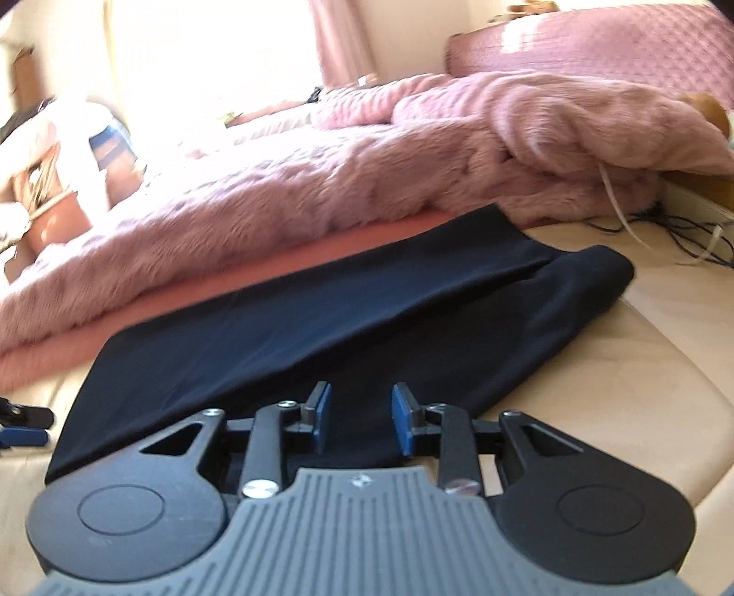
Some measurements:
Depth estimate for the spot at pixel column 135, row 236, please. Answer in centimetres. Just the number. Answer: 36.2
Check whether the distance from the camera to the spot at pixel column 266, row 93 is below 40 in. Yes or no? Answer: No.
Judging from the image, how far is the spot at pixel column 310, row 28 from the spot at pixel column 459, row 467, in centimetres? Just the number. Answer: 232.2
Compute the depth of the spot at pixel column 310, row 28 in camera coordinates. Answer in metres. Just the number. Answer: 1.564
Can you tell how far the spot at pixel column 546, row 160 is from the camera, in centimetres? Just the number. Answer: 29.4
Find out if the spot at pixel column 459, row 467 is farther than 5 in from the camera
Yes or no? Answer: No.
